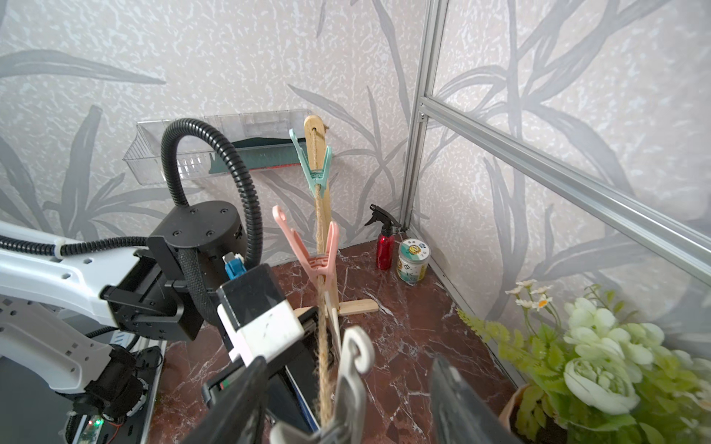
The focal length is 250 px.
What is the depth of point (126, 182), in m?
0.567
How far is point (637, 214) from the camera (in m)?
0.293
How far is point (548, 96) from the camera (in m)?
0.388
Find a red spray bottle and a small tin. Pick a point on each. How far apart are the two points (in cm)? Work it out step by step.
Red spray bottle: pixel (383, 255), depth ≈ 70.7 cm
Small tin: pixel (413, 250), depth ≈ 67.6 cm
Difference in the image plane ≈ 7.7 cm
Depth difference = 70.7 - 67.6 = 3.1 cm
Straight-line distance = √(difference in the image plane² + depth difference²) = √(7.7² + 3.1²) = 8.3 cm
